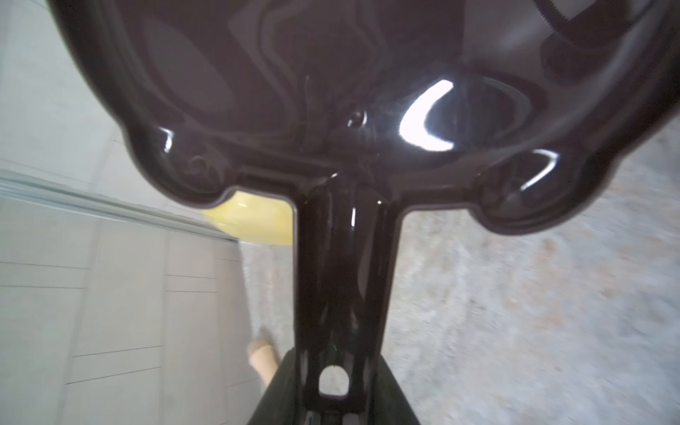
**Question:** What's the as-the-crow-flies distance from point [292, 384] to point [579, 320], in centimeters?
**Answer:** 33.2

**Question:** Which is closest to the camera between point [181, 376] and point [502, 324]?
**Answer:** point [502, 324]

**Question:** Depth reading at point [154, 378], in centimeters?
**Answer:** 45.1

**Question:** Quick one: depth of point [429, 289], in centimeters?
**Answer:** 34.6

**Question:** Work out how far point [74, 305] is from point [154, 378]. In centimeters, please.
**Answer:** 19.0

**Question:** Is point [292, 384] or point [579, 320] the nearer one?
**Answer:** point [292, 384]

